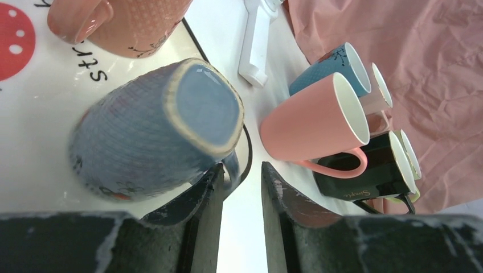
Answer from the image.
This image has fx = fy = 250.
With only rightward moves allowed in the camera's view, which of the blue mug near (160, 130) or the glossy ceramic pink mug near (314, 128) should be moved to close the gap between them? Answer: The blue mug
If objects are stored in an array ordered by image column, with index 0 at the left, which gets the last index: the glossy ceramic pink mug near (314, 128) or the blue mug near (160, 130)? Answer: The glossy ceramic pink mug
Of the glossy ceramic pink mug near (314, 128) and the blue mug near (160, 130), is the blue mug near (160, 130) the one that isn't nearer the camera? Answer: No
